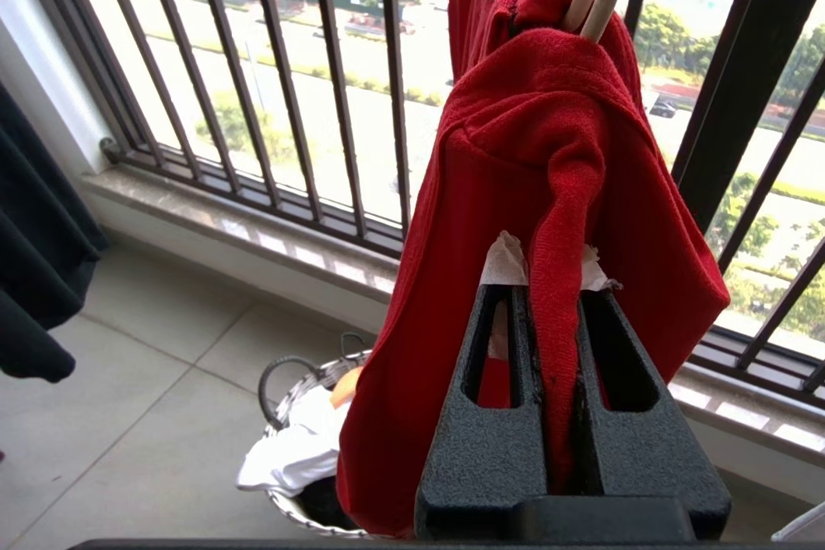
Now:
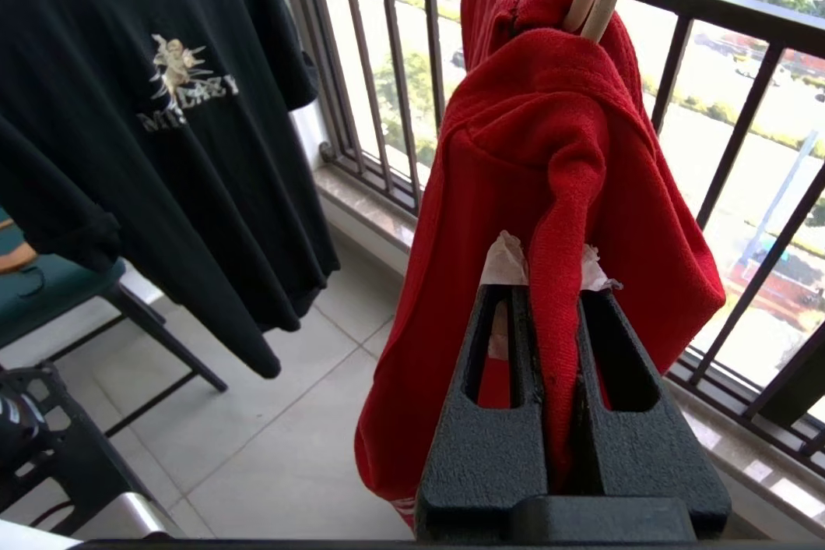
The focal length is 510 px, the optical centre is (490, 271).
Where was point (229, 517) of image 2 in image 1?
out of view
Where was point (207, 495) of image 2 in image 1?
out of view
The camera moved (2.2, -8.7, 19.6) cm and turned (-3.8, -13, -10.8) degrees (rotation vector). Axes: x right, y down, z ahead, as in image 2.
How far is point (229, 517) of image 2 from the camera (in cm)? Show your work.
In image 1: out of view, so can't triangulate
Depth ≈ 128.0 cm
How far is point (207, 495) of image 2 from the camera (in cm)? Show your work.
In image 1: out of view, so can't triangulate
Depth ≈ 132.4 cm
